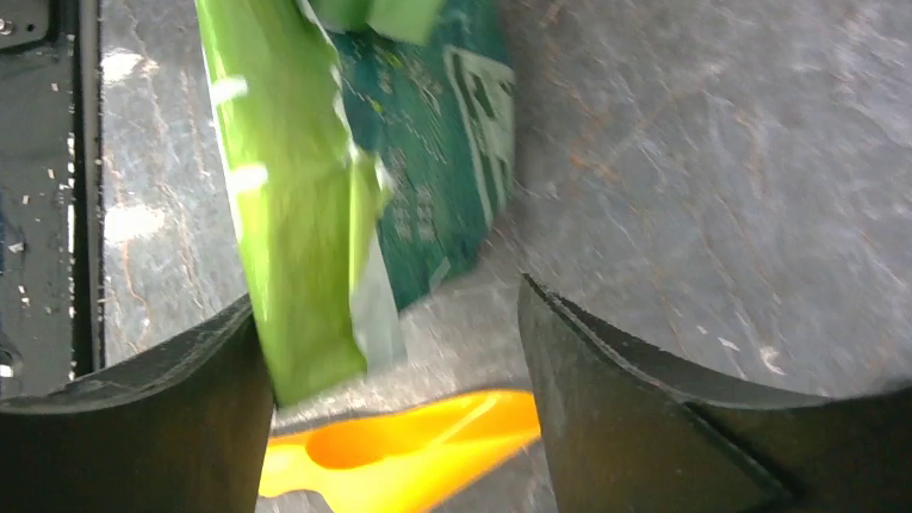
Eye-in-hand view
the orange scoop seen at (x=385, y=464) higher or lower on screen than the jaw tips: Lower.
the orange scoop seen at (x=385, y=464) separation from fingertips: 10.7 centimetres.
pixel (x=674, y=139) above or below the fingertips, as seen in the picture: Above.
